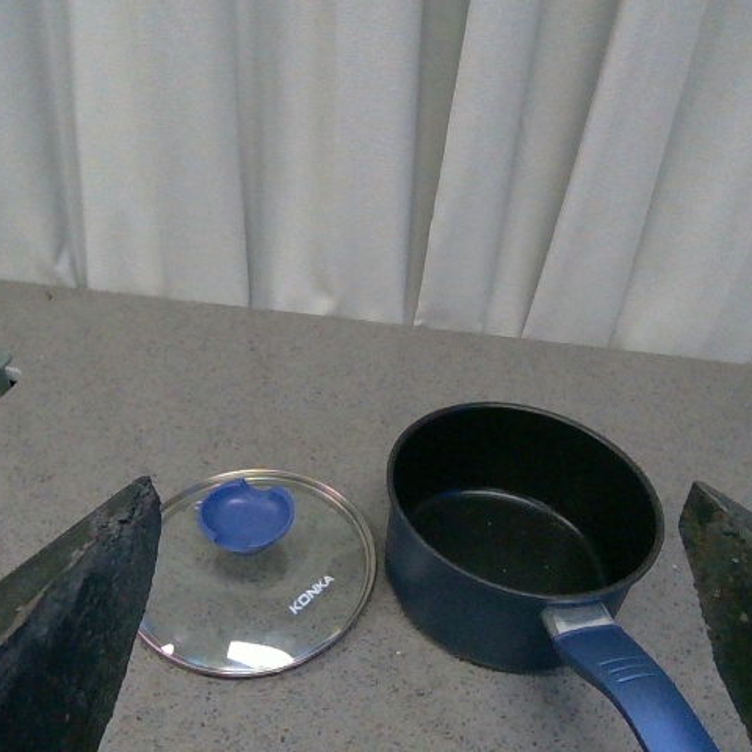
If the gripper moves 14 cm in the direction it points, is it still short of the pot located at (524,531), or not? yes
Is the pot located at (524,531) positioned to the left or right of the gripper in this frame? right
